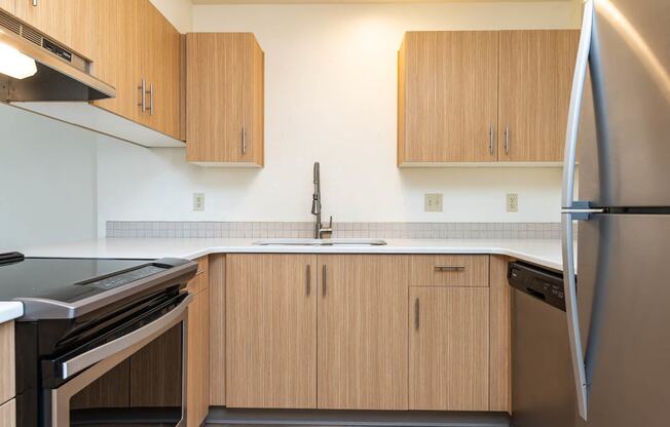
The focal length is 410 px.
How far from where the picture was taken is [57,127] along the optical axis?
2115 mm

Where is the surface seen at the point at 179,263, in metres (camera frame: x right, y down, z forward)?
(-0.52, 0.17, 1.36)

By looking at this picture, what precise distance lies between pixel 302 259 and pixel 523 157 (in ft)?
4.23

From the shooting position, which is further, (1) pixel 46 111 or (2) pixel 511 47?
(2) pixel 511 47

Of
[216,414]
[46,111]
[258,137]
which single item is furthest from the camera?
[258,137]

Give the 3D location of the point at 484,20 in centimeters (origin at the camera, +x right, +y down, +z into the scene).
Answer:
(91, -119, 251)

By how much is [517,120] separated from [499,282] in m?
0.88

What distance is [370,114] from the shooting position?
8.25 feet

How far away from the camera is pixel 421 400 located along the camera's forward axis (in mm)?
1933

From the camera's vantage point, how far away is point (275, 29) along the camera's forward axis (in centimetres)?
252

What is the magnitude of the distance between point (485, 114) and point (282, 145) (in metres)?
1.18

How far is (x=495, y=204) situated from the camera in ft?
8.21

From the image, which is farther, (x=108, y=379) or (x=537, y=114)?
(x=537, y=114)

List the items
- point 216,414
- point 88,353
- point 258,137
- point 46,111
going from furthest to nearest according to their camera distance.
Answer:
point 258,137 > point 216,414 > point 46,111 > point 88,353

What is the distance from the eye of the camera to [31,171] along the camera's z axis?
6.27 ft

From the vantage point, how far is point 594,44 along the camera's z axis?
0.86 m

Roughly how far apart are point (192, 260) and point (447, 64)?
1.62 meters

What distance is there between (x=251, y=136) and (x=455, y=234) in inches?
52.7

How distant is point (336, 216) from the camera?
8.26 feet

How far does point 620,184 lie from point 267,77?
6.94 ft

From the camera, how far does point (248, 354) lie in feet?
6.43

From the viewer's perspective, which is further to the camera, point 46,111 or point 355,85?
point 355,85

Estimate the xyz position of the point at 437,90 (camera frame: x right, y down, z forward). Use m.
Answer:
(0.55, -0.66, 2.19)
